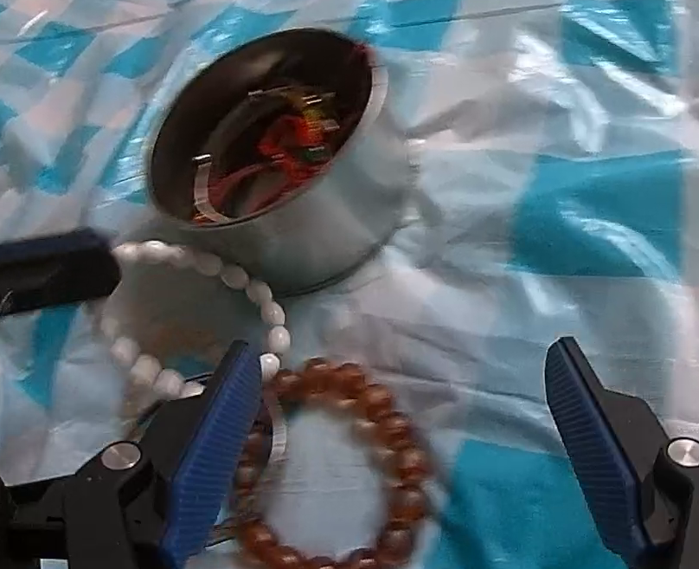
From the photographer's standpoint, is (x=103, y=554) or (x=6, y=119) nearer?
(x=103, y=554)

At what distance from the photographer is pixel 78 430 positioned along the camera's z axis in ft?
0.569

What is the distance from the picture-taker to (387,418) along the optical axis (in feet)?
0.510

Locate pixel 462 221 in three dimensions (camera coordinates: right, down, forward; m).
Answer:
(0.039, -0.022, 0.182)

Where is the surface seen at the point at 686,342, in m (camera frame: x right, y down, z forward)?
(0.093, 0.019, 0.127)

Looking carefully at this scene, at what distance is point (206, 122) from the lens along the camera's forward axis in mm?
216

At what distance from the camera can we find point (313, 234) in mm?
174

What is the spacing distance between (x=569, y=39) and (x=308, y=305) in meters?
0.163

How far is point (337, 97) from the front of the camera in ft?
0.650

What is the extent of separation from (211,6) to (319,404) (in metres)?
0.284

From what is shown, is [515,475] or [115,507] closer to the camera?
[115,507]

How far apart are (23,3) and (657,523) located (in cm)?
55.7

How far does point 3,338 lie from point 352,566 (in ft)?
0.713

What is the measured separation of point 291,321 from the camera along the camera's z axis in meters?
0.191

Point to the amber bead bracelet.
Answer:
(331, 468)

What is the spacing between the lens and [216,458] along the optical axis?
0.093m

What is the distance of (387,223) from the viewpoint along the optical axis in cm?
19.2

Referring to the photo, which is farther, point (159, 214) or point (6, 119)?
point (6, 119)
